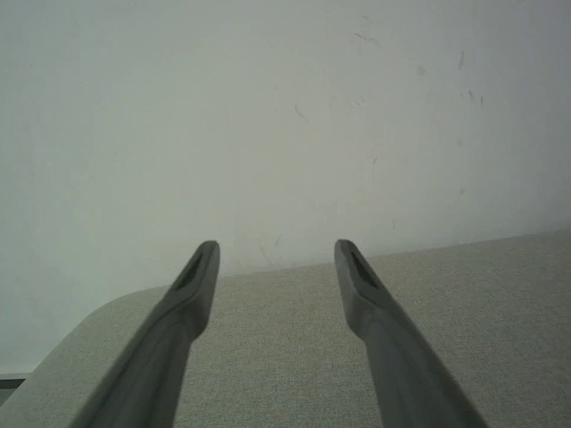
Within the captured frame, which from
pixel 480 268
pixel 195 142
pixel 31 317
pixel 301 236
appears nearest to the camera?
pixel 480 268

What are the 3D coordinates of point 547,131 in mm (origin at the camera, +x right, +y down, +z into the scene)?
(457, -143, 484)

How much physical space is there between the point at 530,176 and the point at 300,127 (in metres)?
0.431

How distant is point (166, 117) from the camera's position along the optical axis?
0.500 m

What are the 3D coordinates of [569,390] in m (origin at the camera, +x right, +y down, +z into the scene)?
(0.204, 0.128, 0.199)

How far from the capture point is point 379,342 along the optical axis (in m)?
0.070

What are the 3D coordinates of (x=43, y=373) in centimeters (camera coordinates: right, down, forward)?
(-30.7, 20.3, 36.3)

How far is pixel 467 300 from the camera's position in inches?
12.08

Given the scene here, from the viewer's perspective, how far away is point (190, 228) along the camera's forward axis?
1.960ft

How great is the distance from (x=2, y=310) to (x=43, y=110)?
0.552m

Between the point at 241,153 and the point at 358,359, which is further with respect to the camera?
the point at 241,153

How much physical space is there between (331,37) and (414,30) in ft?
0.418

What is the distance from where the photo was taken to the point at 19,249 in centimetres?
63.0

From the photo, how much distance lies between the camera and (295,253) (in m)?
0.610

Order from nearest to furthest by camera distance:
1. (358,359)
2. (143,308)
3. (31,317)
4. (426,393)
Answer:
(426,393)
(358,359)
(143,308)
(31,317)

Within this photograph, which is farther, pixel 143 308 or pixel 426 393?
pixel 143 308

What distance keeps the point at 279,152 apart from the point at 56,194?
1.480ft

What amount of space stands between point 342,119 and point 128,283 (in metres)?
0.578

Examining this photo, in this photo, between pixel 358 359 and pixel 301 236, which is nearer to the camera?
pixel 358 359

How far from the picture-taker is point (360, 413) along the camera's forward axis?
0.225 m

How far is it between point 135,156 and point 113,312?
0.888 feet

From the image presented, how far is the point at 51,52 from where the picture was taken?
45.8 centimetres

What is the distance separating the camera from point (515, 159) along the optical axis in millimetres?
506
